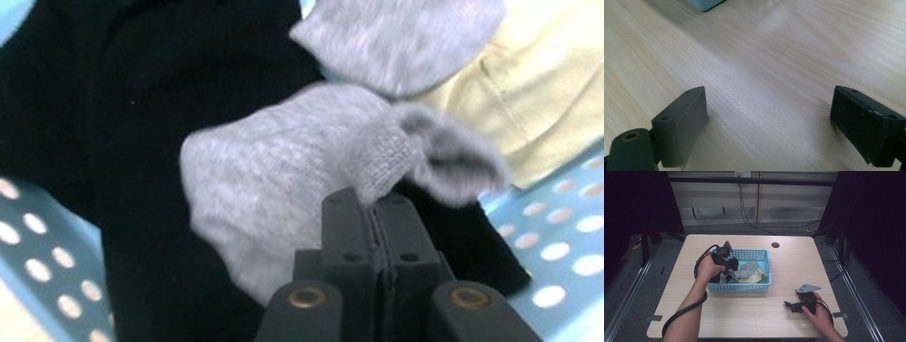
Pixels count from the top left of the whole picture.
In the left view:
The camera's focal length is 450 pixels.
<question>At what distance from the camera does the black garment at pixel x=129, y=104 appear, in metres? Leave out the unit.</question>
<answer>0.162</answer>
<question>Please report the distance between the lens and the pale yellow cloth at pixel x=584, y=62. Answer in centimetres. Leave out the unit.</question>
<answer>17.0</answer>
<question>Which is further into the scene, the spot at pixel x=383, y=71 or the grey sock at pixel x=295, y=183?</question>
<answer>spot at pixel x=383, y=71</answer>
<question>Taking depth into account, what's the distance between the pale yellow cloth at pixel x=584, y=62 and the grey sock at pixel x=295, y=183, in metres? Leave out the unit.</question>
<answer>0.125</answer>
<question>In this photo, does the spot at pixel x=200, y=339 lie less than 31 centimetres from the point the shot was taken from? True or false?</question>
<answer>True.</answer>
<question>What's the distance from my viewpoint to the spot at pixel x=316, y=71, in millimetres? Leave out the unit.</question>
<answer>175</answer>
